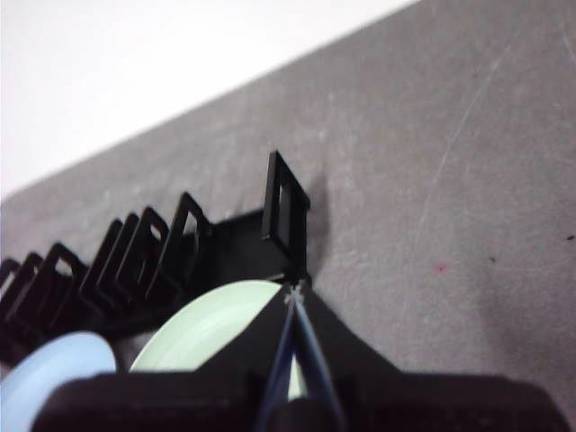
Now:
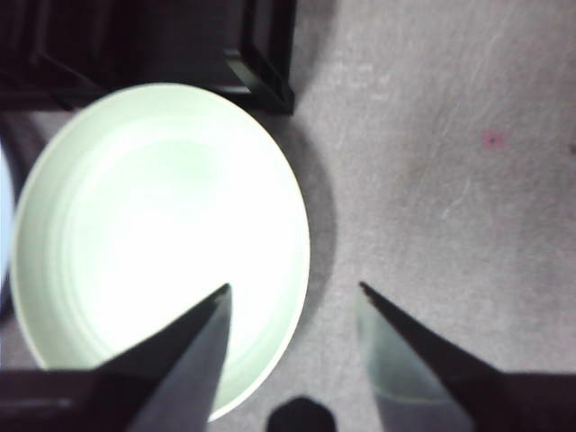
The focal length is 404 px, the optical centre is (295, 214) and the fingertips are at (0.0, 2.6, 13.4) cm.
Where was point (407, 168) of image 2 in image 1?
[392, 299]
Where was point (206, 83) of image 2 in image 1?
[256, 277]
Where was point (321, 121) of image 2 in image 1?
[331, 287]
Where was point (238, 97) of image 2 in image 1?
[277, 280]
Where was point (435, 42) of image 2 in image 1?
[389, 230]
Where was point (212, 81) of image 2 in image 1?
[260, 277]
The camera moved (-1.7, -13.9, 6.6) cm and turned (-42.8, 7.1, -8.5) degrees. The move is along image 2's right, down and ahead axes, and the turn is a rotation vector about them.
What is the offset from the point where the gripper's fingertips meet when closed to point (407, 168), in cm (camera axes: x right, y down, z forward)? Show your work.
Same point in image 1: (392, 299)
Lens distortion: small
Corrected for the turn = (392, 299) rotated by (42.8, -7.1, 8.5) degrees = (357, -13)
Parallax in y = -13 - 168 = -181 px
Pixels from centre = -13 - 214 = -227 px
Depth = (focal length * move down - pixels from centre * move ahead) / parallax = (404 * (-13.9) - (-227) * 6.6) / (-181) = (-5615.6 - (-1498.2)) / (-181) = -4117.4 / (-181) = 22.7 cm
Right of the camera = (x - centre x) * depth / focal length = (407 - 295) * 22.7 / 404 = 6.3 cm
Down from the camera = (y - centre y) * depth / focal length = (168 - 214) * 22.7 / 404 = -2.6 cm
Offset = (right, down, depth) - fingertips = (6.3, -2.6, 22.7) - (0.0, 2.6, 13.4) = (6.3, -5.2, 9.3) cm
Between the fingers? no
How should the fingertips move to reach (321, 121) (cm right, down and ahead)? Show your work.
Same point in image 1: (331, 287)
Lens distortion: small
Corrected for the turn = (331, 287) rotated by (42.8, -7.1, 8.5) degrees = (293, -41)
Parallax in y = -41 - 121 = -162 px
Pixels from centre = -41 - 214 = -255 px
Depth = (focal length * move down - pixels from centre * move ahead) / parallax = (404 * (-13.9) - (-255) * 6.6) / (-162) = (-5615.6 - (-1683)) / (-162) = -3932.6 / (-162) = 24.3 cm
Right of the camera = (x - centre x) * depth / focal length = (321 - 295) * 24.3 / 404 = 1.6 cm
Down from the camera = (y - centre y) * depth / focal length = (121 - 214) * 24.3 / 404 = -5.6 cm
Offset = (right, down, depth) - fingertips = (1.6, -5.6, 24.3) - (0.0, 2.6, 13.4) = (1.6, -8.2, 10.9) cm
Between the fingers? no
